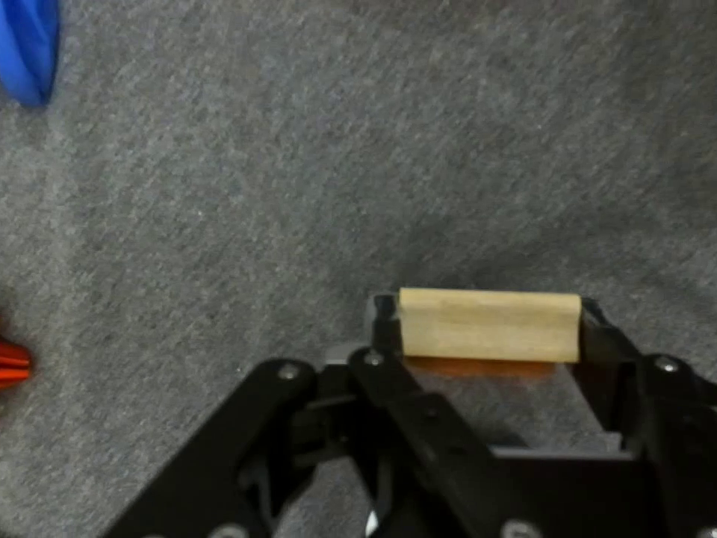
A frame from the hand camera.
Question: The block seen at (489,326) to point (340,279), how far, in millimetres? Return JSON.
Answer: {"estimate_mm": 67}

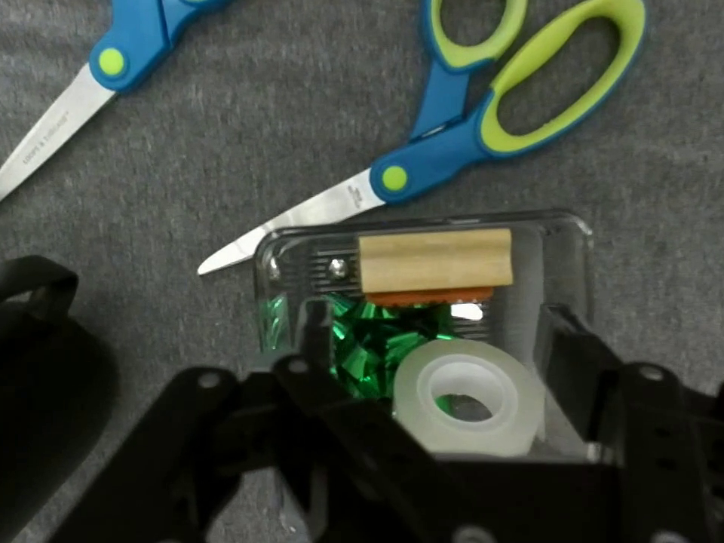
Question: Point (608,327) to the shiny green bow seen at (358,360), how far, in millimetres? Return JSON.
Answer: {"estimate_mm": 113}

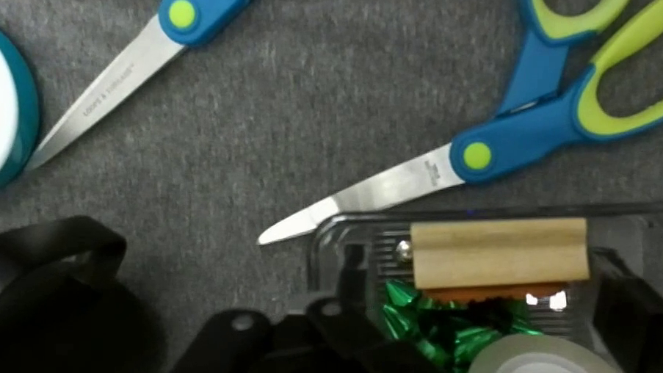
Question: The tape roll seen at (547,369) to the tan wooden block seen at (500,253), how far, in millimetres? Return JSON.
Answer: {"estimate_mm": 44}

